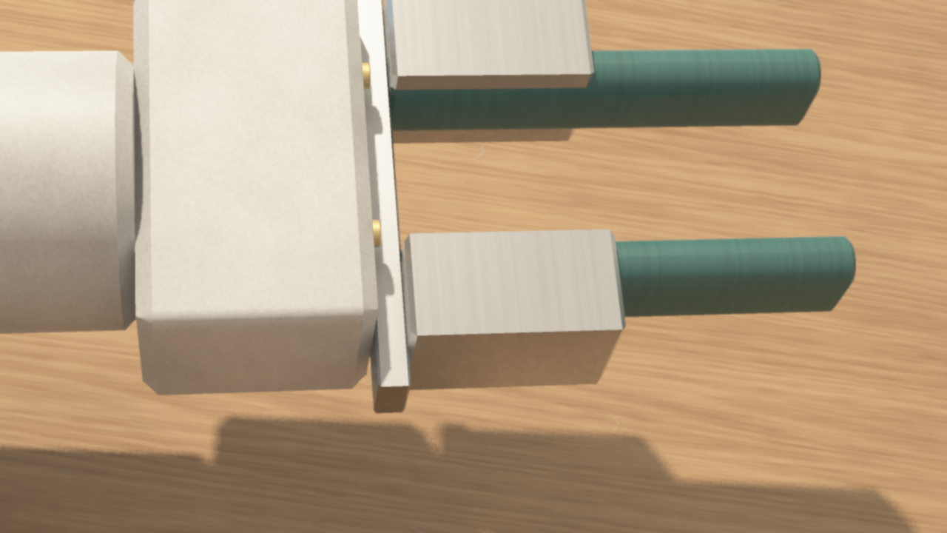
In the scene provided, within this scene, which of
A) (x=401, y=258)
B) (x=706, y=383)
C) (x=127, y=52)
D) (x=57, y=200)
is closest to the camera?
(x=57, y=200)

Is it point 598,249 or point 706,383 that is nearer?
point 598,249

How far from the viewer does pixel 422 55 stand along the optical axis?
370mm

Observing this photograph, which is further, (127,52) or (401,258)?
(127,52)

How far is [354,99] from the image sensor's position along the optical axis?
35.9 cm

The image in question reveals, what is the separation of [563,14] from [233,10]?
66 mm

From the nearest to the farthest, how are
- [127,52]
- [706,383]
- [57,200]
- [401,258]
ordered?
[57,200]
[401,258]
[706,383]
[127,52]

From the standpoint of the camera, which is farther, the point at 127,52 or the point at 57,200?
the point at 127,52

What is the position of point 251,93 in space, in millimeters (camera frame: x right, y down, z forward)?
(-42, -33, 356)

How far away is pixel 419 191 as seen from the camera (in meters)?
0.514

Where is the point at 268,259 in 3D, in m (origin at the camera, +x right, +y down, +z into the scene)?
(-0.037, -0.001, 0.342)

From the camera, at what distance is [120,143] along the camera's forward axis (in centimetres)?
34.0

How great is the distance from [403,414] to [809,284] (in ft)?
0.383

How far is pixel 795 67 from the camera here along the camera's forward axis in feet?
1.256

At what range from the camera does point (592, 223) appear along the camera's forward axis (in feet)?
1.690

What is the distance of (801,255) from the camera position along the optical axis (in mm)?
364

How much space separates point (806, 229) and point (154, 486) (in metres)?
0.208

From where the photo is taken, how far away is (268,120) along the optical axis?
13.95 inches

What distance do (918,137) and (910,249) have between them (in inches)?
2.37

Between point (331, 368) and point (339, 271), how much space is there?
2.5 centimetres

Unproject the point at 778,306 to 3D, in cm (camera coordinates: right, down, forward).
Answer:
(6.0, 0.8, 37.4)

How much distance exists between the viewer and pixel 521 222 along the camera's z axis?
51.0 cm

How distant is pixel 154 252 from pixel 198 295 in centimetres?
1.2
